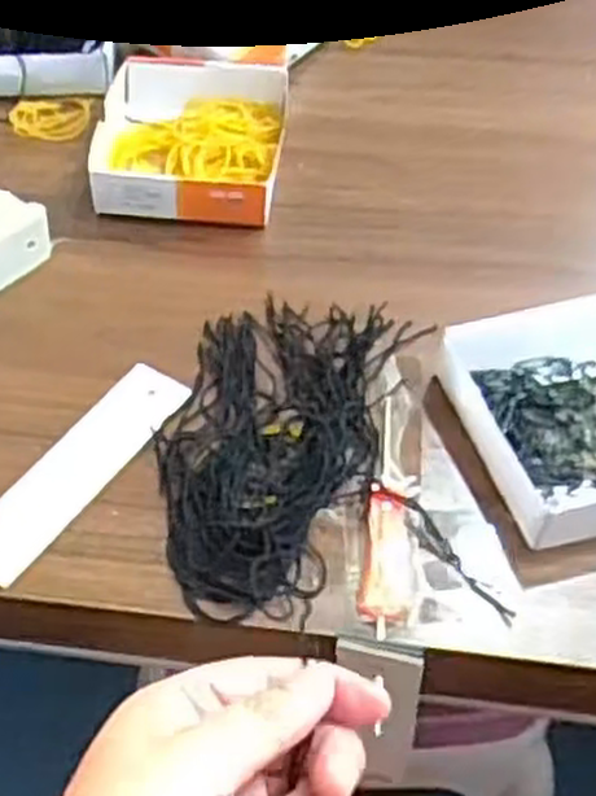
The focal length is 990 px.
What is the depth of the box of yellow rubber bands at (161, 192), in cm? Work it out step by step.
Endpoints: (90, 141), (283, 141)
Physical span ≈ 11.0 cm
Apparent span = 283 − 90 = 193 px
Depth = focal length × physical span ÷ apparent span = 990 × 11.0 ÷ 193 = 56.4 cm
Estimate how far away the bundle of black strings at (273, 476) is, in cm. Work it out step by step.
Endpoints: (335, 306), (205, 621)
Physical span ≈ 15.1 cm
Apparent span = √((335 − 205)² + (621 − 306)²) = 341 px
Depth = focal length × physical span ÷ apparent span = 990 × 15.1 ÷ 341 = 43.8 cm
